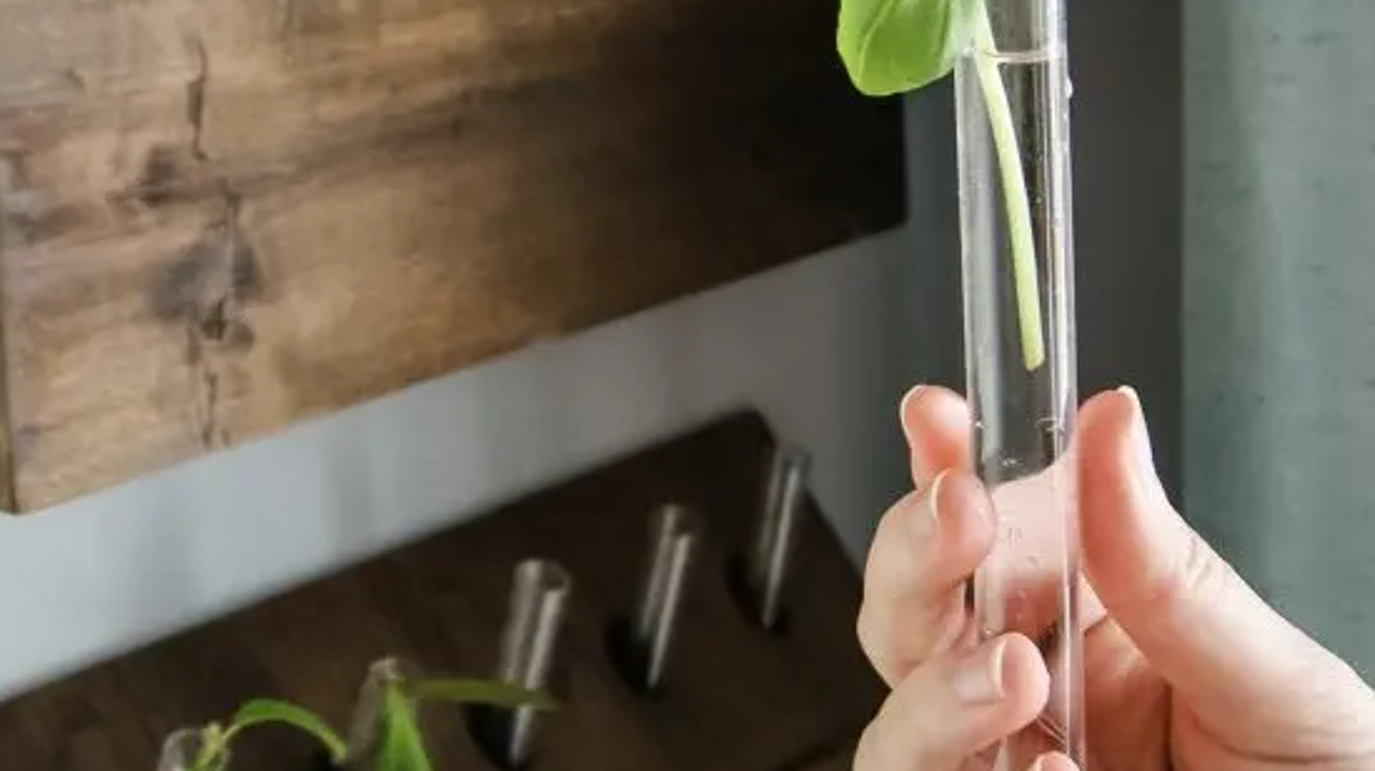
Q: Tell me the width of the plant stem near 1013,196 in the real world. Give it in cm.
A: approx. 0.4 centimeters
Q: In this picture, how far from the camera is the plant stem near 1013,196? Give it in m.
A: approx. 0.520 meters
